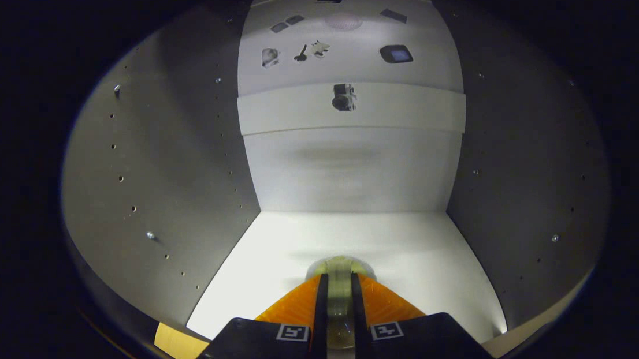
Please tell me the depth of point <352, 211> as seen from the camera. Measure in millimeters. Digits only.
307

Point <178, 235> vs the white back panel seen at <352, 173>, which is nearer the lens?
point <178, 235>

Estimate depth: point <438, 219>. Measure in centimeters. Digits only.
25.9

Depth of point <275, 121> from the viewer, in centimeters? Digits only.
25.9

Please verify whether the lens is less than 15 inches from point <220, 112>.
yes

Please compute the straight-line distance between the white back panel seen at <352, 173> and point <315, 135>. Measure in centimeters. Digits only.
8.3

